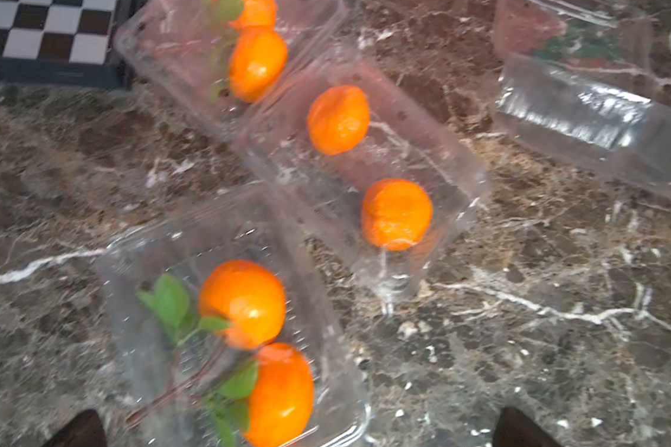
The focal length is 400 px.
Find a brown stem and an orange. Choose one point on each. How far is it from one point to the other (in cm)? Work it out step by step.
Brown stem: at (141, 412), depth ~ 29.4 cm
Orange: at (244, 294), depth ~ 26.9 cm
Difference across the image ~ 11.7 cm
Depth difference = 29.4 - 26.9 = 2.5 cm
Total distance = sqrt(difference across the image**2 + depth difference**2) = sqrt(11.7**2 + 2.5**2) = 12.0 cm
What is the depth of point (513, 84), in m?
0.423
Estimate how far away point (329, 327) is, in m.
0.326
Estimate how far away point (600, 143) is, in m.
0.408
